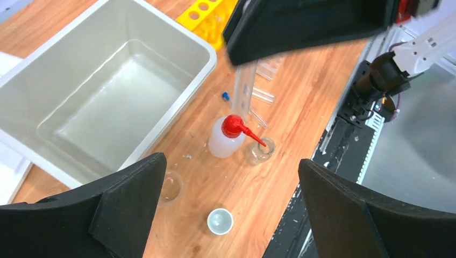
quick one: in the image, would the red nozzle at (233, 127) go down or up to get to the tiny white cup at (220, 220)? Format: JSON Answer: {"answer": "down"}
Does the tiny white cup at (220, 220) lie to the right of the gripper in the frame? Format: JSON Answer: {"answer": false}
Looking at this image, if the gripper moves 300 mm forward, will the fingertips stop short of the red nozzle at (233, 127)? Format: JSON Answer: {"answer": false}
Suppose the gripper extends 99 mm forward. Do the fingertips end up beyond the point level with the tiny white cup at (220, 220)? Format: JSON Answer: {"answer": true}
